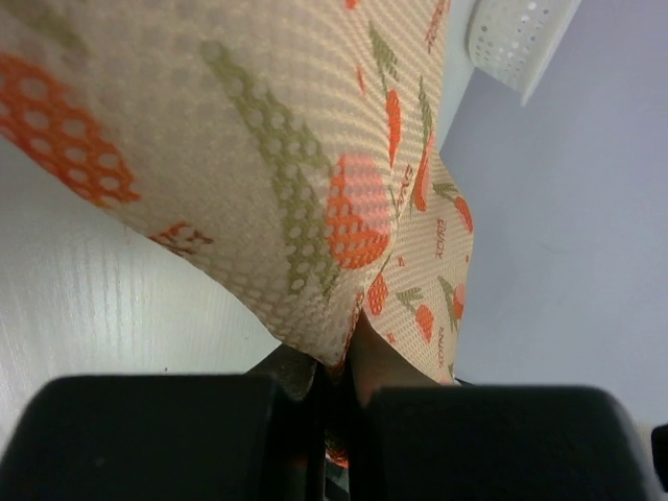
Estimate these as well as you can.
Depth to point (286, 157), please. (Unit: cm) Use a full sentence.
The depth of point (286, 157) is 6.6 cm.
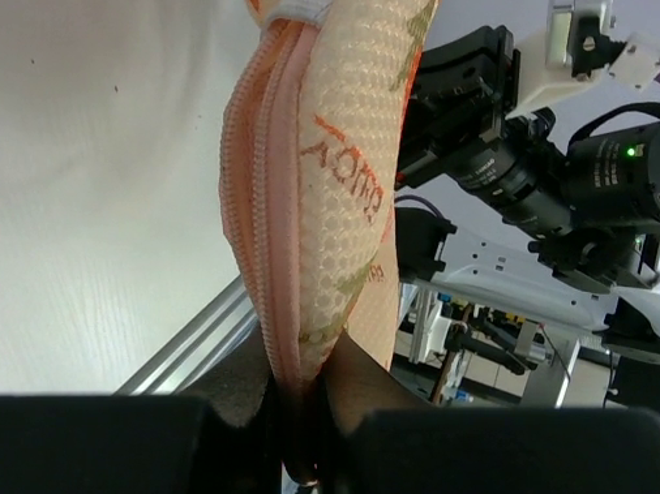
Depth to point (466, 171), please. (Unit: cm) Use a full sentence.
The depth of point (466, 171) is 31.8 cm.
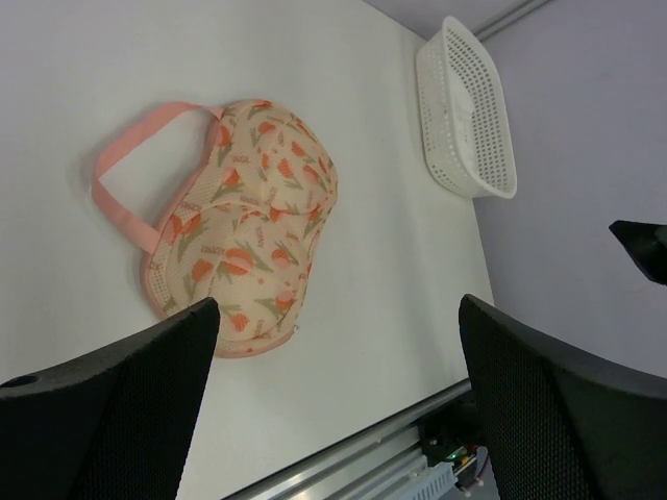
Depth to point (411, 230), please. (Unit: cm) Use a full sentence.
The depth of point (411, 230) is 69.2 cm.
